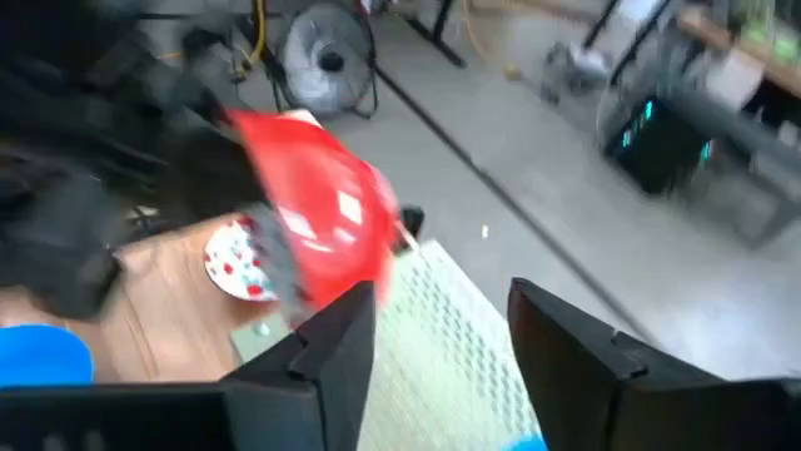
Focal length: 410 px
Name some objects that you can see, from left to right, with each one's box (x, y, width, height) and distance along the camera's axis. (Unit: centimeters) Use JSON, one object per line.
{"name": "blue bowl", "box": [0, 324, 94, 63], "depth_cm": 36.0}
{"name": "white plate with red pattern", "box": [204, 217, 74, 85], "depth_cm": 48.4}
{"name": "light green drying mat", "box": [233, 241, 305, 210], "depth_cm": 35.0}
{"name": "black fan", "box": [278, 3, 99, 114], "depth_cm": 195.2}

